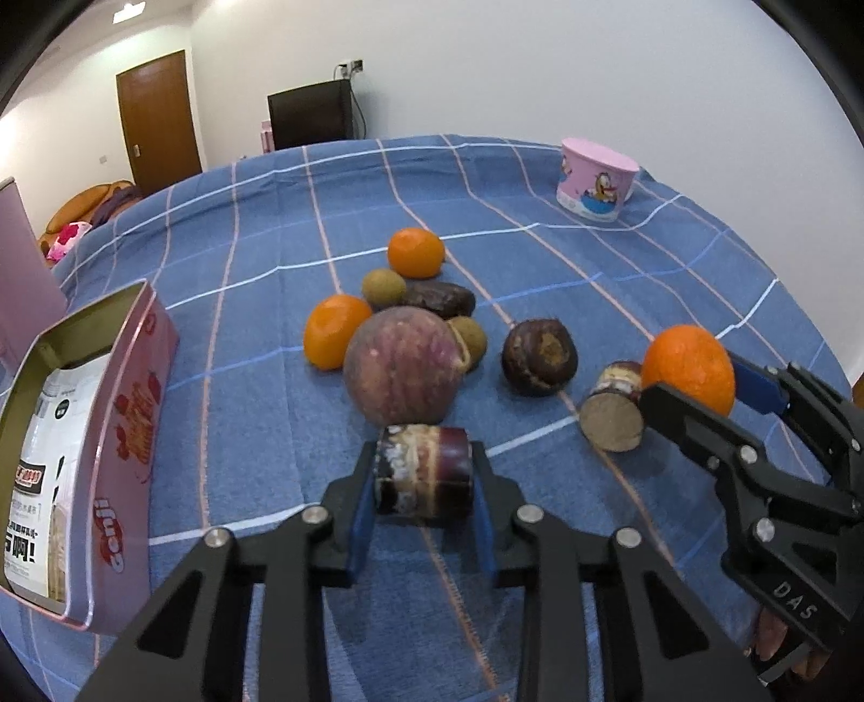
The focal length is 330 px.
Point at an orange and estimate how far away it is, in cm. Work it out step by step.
Pixel: (334, 320)
Edges: (312, 363), (351, 296)
Apparent size = √((351 − 312)² + (363 − 296)²) = 78 px
Physical size ≈ 3.9 cm
Distance = focal length × physical size ÷ apparent size = 330 × 3.9 ÷ 78 = 16.5 cm
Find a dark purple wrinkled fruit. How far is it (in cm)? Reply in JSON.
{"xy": [538, 357], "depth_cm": 14.5}
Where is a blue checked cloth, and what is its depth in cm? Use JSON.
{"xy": [241, 247], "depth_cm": 26.3}
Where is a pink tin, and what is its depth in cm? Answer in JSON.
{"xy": [595, 186], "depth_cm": 29.8}
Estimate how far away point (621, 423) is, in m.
0.12
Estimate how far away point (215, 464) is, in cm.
12.5
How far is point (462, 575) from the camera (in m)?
0.10
